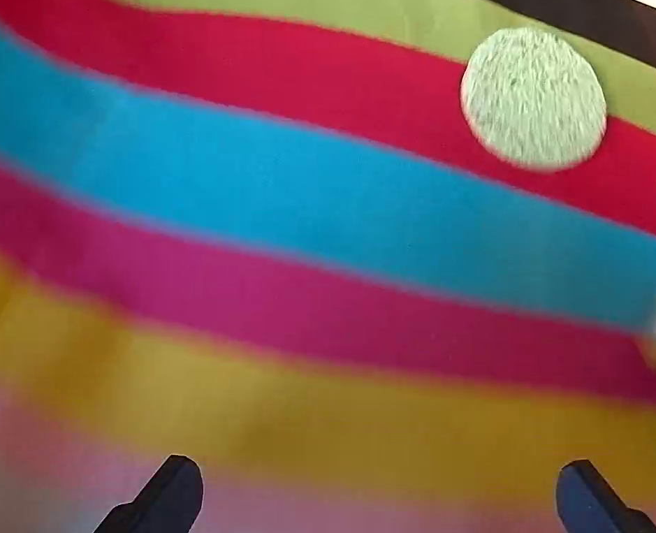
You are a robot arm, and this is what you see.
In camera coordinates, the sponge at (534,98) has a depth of 0.18 meters.
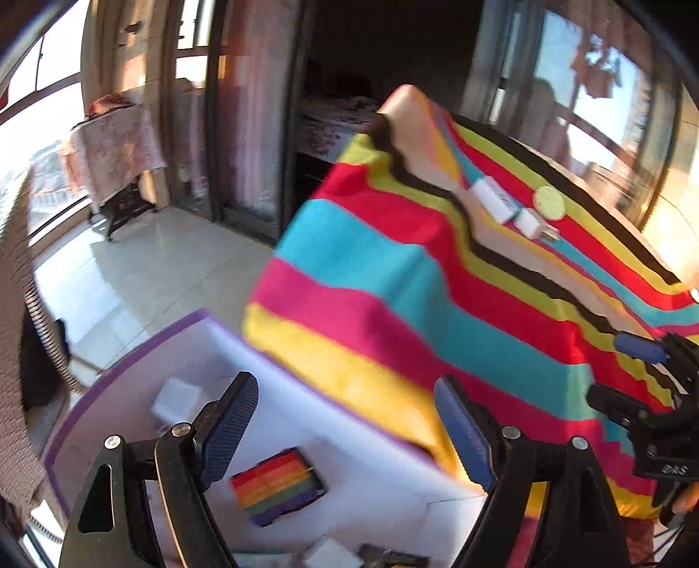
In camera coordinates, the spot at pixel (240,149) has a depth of 1.11 meters.
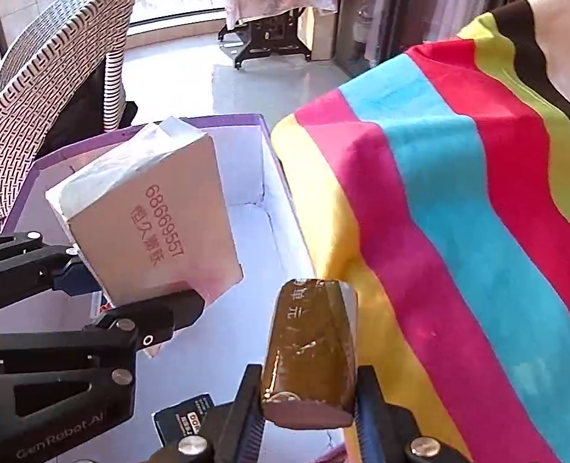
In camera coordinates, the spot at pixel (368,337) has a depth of 0.16 meters.
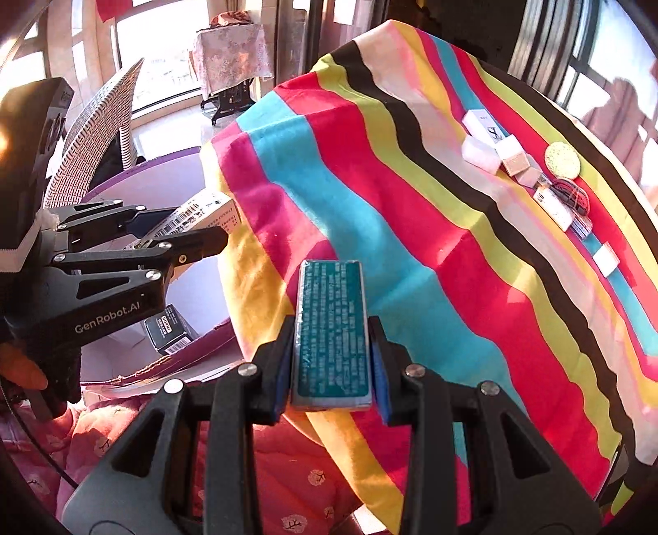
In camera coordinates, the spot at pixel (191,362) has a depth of 0.16 meters.
